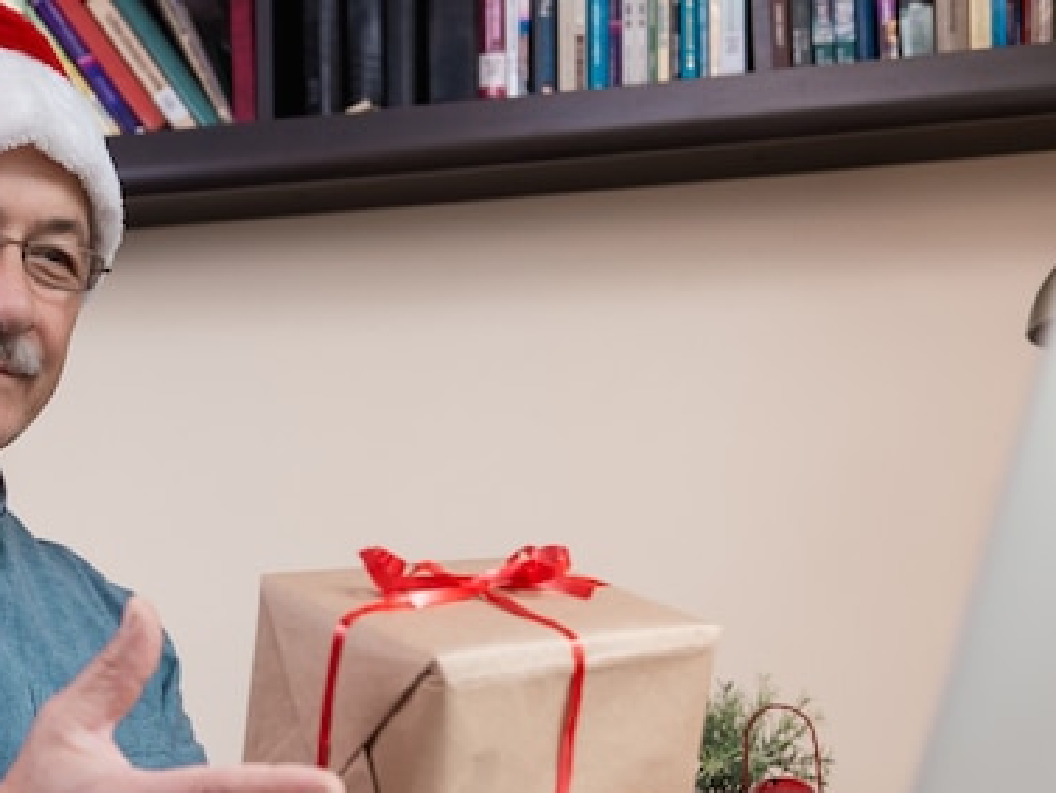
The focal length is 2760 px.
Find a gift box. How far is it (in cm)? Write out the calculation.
Location: (480, 704)
Edges: (256, 682), (698, 727)
Span in pixels = √((698 − 256)² + (727 − 682)²) = 444 px
Physical span ≈ 21.2 cm
Depth = focal length × physical span / span in pixels = 2760 × 21.2 / 444 = 131.8 cm
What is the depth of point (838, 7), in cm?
218.4
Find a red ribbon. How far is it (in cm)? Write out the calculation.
Location: (485, 589)
Edges: (365, 570), (584, 673)
Span in pixels = √((584 − 365)² + (673 − 570)²) = 242 px
Physical span ≈ 11.8 cm
Depth = focal length × physical span / span in pixels = 2760 × 11.8 / 242 = 134.6 cm
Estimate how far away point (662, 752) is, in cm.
136.6
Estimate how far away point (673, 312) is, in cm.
231.3
